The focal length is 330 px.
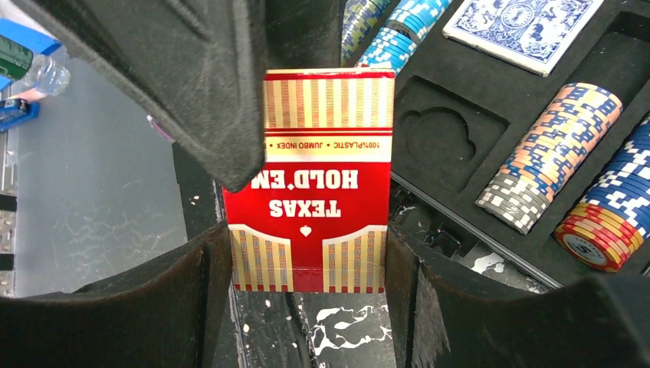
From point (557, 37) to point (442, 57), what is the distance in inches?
3.19

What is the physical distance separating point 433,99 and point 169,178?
13.90 inches

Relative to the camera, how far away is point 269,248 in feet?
0.434

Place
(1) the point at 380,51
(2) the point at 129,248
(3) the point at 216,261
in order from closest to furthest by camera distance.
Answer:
(3) the point at 216,261, (1) the point at 380,51, (2) the point at 129,248

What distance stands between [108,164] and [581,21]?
595 mm

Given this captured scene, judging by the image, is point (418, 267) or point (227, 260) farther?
point (227, 260)

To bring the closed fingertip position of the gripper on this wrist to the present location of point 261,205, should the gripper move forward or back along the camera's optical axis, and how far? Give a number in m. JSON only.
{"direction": "back", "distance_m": 0.023}

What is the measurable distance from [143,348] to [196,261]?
0.103ft

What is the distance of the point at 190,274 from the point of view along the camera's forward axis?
0.308ft

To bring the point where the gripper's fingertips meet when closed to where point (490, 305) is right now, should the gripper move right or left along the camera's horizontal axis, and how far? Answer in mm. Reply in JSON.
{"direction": "right", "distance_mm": 34}

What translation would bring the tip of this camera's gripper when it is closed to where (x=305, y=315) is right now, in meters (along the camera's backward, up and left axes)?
(-0.185, -0.111, 0.012)

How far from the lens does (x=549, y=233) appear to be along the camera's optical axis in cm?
22.3

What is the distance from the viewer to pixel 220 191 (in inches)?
16.10

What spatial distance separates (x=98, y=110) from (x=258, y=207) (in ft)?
1.886

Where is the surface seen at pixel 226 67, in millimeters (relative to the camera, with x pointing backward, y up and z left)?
(-70, 25, 21)

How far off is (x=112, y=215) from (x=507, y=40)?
0.529 metres

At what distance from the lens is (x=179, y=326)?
8.6cm

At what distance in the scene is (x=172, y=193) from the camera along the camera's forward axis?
441 millimetres

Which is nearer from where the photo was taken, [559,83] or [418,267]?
[418,267]

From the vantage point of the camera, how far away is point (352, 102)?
11.3 centimetres

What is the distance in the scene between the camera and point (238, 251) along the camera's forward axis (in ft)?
0.439

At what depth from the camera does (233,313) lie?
36.6 centimetres

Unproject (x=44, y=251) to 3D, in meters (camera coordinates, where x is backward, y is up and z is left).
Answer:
(-0.529, -0.104, 0.453)

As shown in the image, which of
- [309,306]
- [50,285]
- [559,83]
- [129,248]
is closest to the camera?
[559,83]

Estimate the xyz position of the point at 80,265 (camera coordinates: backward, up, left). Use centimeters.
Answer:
(-48.6, -11.6, 36.3)

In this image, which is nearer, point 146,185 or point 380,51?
point 380,51

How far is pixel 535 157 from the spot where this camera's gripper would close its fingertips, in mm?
169
